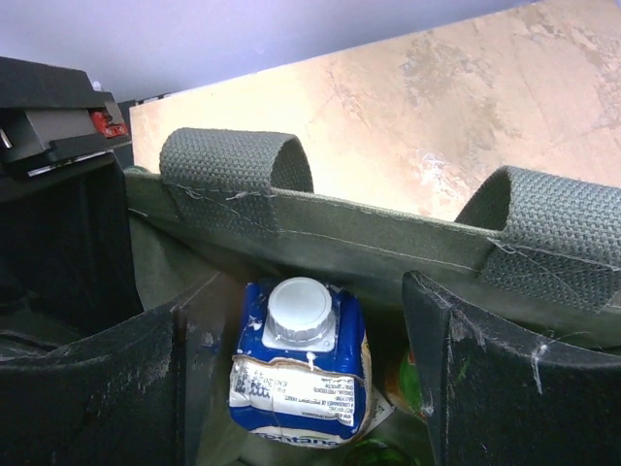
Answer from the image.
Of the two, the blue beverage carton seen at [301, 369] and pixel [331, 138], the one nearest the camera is the blue beverage carton seen at [301, 369].
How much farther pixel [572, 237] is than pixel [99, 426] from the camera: 4.5 cm.
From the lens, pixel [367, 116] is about 49.6 cm away.
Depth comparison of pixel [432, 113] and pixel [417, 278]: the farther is pixel [432, 113].
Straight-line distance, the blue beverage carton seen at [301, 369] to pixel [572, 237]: 11.2 cm.
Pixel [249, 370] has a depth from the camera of 16.3 cm.
